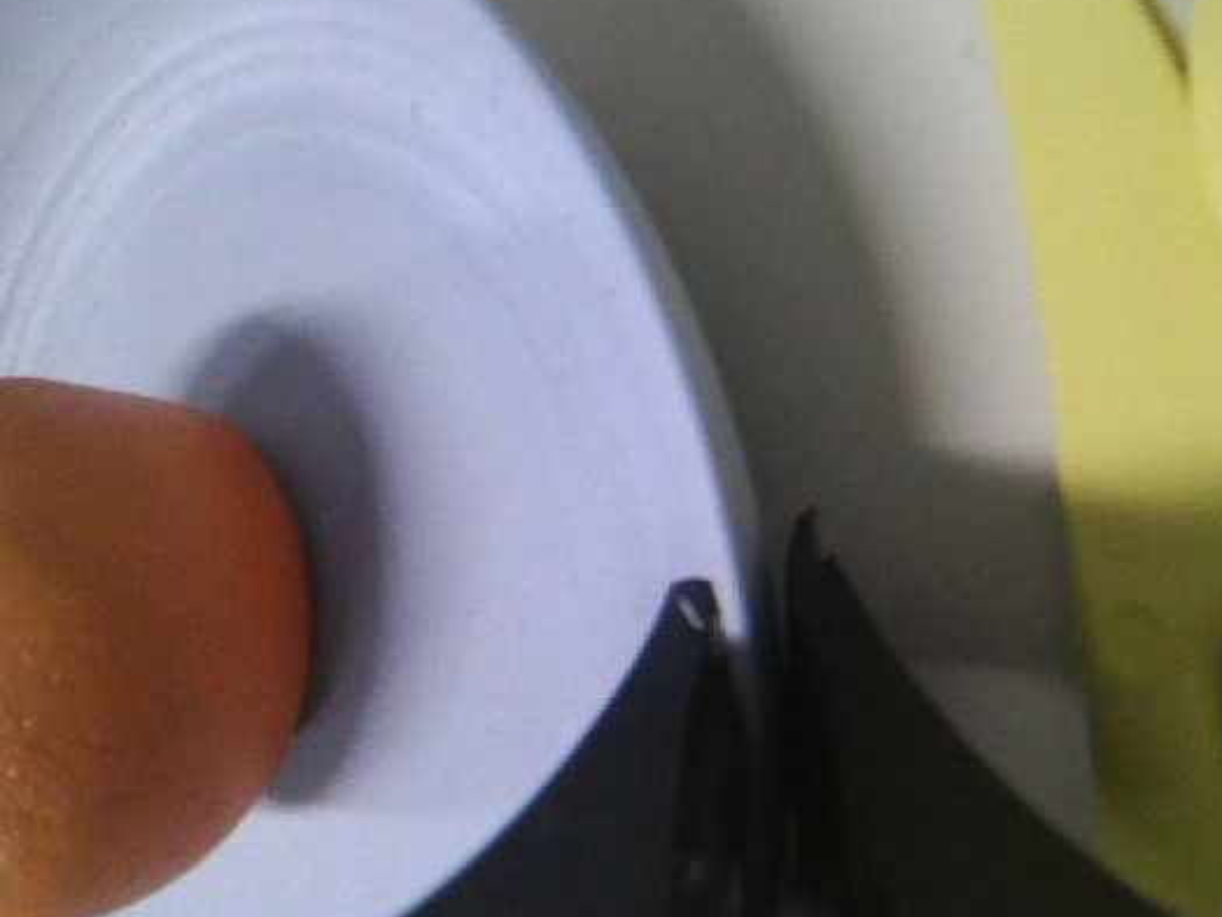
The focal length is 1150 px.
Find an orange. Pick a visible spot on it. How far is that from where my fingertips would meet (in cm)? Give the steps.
Where the fingertips would meet: at (768, 664), depth: about 11.7 cm
Orange: at (152, 563), depth: about 14.1 cm
Ahead = object depth - fingertip depth = 14.1 - 11.7 = 2.4 cm
Right of the fingertips: about -7.4 cm
Down from the fingertips: about -0.6 cm
Distance = sqrt(ahead^2 + right^2 + down^2) = sqrt(2.4^2 + (-7.4)^2 + (-0.6)^2) = 7.8 cm
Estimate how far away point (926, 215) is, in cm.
13.0
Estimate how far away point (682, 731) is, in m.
0.083
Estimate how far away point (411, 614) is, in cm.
15.5
